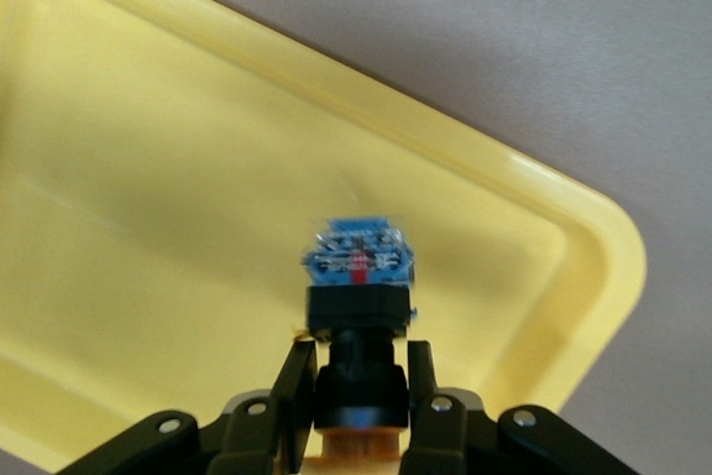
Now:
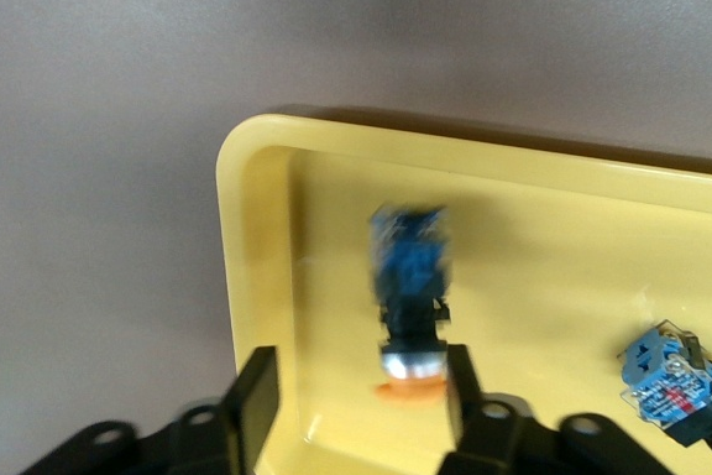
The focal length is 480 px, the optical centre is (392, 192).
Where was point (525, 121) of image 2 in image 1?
[258, 3]
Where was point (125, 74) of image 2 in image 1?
out of view
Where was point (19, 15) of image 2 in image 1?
out of view
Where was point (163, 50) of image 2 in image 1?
out of view
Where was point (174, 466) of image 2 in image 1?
on the gripper
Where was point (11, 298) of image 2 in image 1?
out of view
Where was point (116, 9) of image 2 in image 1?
out of view
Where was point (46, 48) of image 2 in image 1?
out of view
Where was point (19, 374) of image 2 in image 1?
out of view
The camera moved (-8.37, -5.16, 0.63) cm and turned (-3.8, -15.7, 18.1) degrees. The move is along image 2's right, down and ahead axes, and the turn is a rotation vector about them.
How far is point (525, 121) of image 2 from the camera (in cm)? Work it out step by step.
Match in image 1: (258, 3)
Lens distortion: small
With the camera's turn undone = (258, 3) rotated by (3.8, 15.7, -18.1) degrees = (334, 7)
Parallax in x = 334 - 525 = -191 px
Pixels from centre = 334 - 392 = -58 px
Depth = (focal length * move right - pixels from centre * move ahead) / parallax = (480 * (-8.37) - (-58) * 0.63) / (-191) = (-4017.6 - (-36.54)) / (-191) = -3981.06 / (-191) = 20.8 cm
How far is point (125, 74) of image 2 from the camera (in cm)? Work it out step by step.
Match in image 1: out of view, so can't triangulate
Depth by eye ≈ 25.7 cm
